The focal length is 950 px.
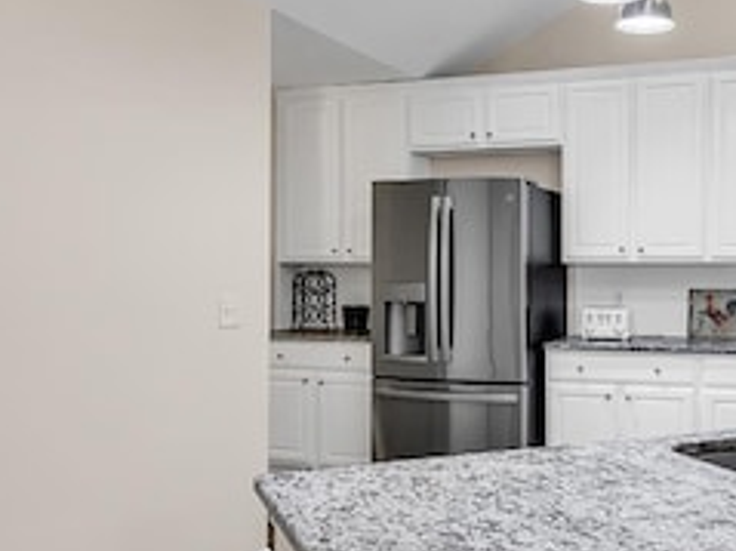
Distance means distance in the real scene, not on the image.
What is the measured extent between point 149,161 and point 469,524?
92.2 inches

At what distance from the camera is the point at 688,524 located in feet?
4.62

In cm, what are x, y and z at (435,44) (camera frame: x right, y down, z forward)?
(39, -125, 511)

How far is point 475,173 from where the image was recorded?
5661 millimetres

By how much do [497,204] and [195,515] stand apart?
2007 millimetres

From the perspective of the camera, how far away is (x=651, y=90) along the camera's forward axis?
488cm

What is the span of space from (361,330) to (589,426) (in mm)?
1558

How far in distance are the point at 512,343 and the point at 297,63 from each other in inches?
74.3

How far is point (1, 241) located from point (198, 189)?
0.91 metres

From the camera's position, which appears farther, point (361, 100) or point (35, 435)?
point (361, 100)

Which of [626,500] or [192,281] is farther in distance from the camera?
[192,281]

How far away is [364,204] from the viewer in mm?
5575

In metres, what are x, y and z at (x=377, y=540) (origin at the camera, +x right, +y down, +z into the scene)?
(0.02, 0.38, 1.40)

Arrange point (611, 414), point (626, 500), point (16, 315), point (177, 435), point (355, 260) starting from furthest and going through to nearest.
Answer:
point (355, 260), point (611, 414), point (177, 435), point (16, 315), point (626, 500)

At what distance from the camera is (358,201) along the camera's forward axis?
5.59 meters

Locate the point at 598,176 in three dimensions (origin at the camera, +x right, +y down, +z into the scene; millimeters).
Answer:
(1270, -538, 5022)

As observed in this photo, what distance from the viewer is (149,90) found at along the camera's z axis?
348 centimetres

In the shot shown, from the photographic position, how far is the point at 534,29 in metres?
5.47

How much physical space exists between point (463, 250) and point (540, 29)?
1.63 meters

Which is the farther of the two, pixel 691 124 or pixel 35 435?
pixel 691 124

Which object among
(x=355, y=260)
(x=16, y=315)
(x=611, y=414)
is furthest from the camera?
(x=355, y=260)

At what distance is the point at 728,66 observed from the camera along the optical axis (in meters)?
4.70

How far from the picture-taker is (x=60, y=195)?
3.13 metres
